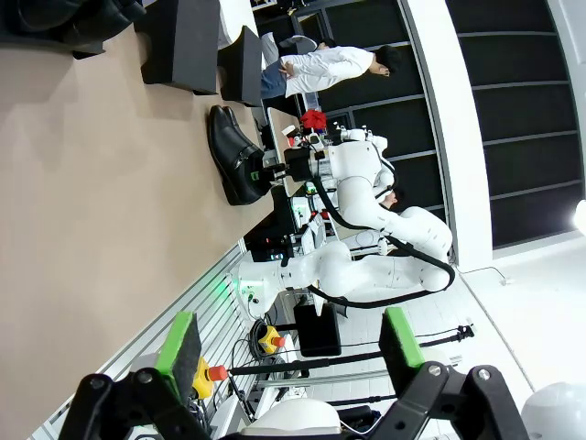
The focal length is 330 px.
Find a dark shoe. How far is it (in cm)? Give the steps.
Position in the image: (236, 156)
Edge pixels: (220, 107), (254, 201)
Size in pixels = √((254 - 220)² + (201 - 107)²) = 100 px
True size ≈ 26.2 cm
Distance = focal length · true size / size in pixels = 330 · 26.2 / 100 = 86.5 cm
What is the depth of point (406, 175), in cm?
432.1
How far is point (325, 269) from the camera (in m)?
1.049
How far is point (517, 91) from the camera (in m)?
3.387
